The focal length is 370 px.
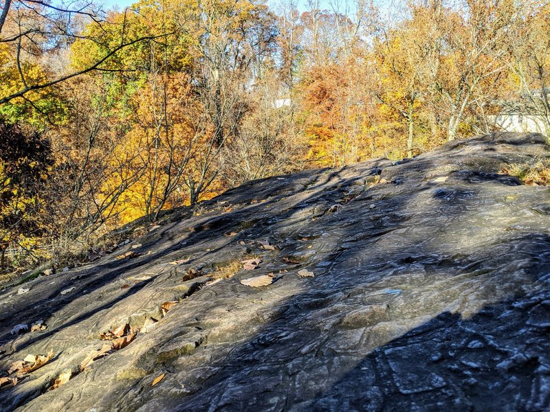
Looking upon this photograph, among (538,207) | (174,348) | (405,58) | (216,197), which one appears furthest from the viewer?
(405,58)

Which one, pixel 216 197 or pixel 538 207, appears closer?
pixel 538 207

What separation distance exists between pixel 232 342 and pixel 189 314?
25.2 inches

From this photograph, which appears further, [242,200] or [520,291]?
[242,200]

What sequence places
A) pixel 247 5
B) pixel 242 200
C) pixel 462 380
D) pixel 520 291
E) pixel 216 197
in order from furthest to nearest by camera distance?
pixel 247 5
pixel 216 197
pixel 242 200
pixel 520 291
pixel 462 380

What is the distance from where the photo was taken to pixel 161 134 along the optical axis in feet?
47.0

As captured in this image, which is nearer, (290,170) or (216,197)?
(216,197)

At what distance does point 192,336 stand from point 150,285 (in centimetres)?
142

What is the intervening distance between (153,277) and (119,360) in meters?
1.65

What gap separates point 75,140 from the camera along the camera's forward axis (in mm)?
11180

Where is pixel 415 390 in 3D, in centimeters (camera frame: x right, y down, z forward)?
(46, 61, 123)

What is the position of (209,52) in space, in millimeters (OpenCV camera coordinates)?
(-1951, -4566, 11078)

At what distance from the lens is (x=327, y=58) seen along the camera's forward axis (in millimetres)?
28016

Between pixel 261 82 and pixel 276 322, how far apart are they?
13.6 metres

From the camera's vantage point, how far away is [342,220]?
3.98 meters

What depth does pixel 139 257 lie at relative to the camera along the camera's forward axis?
5.16 metres

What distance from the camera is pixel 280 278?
279cm

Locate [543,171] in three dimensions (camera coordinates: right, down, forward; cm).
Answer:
(318, -41, 441)

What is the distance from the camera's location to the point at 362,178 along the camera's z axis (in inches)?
243

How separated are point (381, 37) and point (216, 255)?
16.9m

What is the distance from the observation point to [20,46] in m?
4.27

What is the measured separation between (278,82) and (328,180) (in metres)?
11.3

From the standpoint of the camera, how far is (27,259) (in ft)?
31.4
